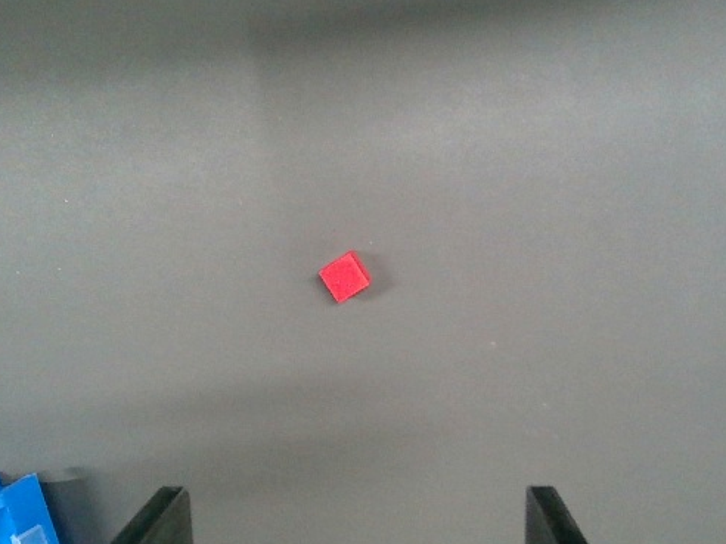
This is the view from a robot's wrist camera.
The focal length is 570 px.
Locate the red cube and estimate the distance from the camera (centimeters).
(346, 276), 57.1 centimeters
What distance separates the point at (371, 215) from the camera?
57.3 centimeters
